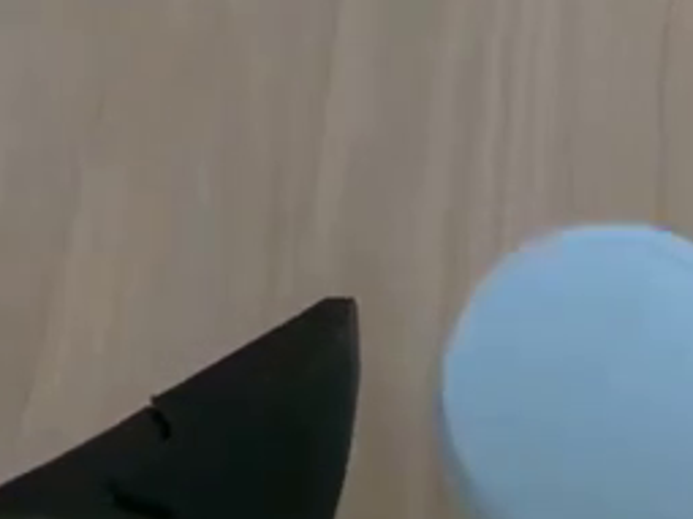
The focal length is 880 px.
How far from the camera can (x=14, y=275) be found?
0.176m

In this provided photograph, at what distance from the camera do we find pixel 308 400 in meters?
0.087

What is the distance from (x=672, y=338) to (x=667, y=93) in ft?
0.306

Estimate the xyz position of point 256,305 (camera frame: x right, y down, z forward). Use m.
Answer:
(-0.016, 0.008, 0.166)

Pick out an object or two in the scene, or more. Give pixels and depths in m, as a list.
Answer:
- white pill bottle [618,400]: 0.084 m

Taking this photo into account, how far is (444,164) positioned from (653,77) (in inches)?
1.77

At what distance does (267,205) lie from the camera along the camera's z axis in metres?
0.171

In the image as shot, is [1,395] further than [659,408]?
Yes

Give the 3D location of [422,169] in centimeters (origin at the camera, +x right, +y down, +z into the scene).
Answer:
(1.5, -1.7, 16.7)

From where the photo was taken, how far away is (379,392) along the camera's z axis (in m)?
0.158

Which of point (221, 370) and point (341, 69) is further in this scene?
point (341, 69)

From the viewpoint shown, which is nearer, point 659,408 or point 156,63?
point 659,408

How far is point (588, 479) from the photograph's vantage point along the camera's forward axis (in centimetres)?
8.3

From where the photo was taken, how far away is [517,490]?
84 millimetres

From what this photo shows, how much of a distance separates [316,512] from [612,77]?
11.0 cm

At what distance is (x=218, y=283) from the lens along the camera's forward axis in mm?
169

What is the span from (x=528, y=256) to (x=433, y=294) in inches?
2.83

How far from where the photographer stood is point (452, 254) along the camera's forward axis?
0.532 ft
